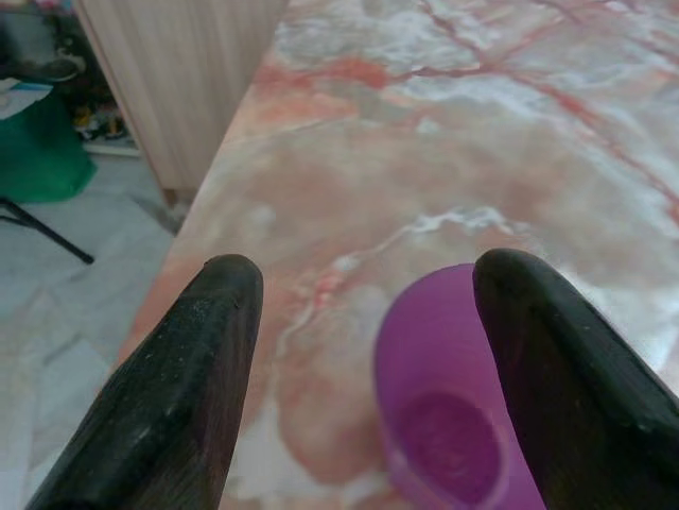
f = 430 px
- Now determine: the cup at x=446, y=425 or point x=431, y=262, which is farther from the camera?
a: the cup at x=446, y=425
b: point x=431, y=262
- b
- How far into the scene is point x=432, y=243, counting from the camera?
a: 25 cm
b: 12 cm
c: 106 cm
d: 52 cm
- a
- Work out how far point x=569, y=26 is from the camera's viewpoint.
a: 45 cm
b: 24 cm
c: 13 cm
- a
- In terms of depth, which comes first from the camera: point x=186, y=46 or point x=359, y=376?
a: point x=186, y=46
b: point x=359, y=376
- b
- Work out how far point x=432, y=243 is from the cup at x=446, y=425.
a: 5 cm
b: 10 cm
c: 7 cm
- b
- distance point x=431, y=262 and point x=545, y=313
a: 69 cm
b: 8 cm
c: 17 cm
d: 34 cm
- c
